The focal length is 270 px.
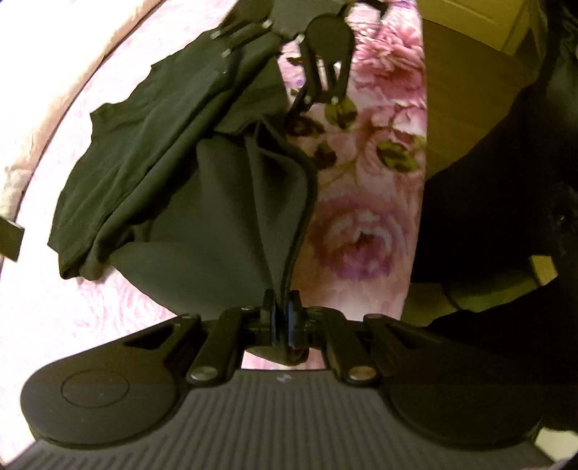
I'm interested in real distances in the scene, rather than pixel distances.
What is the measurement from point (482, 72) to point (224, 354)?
2025 millimetres

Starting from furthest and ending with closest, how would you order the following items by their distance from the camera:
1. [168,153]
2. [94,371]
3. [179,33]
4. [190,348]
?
1. [179,33]
2. [168,153]
3. [190,348]
4. [94,371]

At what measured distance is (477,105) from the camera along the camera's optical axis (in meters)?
1.083

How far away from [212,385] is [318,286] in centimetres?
23.0

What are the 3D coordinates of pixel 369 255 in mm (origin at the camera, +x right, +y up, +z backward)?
(89, -18, -286)

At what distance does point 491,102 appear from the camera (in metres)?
1.082

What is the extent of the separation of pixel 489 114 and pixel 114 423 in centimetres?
169.0

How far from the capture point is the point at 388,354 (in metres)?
0.070

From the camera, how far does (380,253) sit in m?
0.285

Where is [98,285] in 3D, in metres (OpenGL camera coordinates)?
(-0.276, -0.068, -0.319)

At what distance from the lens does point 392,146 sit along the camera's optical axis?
31.9 centimetres

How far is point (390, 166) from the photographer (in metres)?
0.312

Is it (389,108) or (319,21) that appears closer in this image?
(319,21)

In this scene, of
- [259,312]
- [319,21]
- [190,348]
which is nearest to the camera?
[190,348]

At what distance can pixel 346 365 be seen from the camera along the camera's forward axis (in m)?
0.064

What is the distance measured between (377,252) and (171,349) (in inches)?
10.01

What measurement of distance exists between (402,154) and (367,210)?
9.5 centimetres

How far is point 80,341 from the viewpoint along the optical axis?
29.8cm

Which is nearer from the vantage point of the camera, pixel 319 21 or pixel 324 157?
pixel 319 21

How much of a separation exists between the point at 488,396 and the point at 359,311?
0.233 m

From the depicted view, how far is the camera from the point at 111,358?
5.9 centimetres

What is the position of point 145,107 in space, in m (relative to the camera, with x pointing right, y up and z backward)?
(-0.235, 0.216, -0.363)
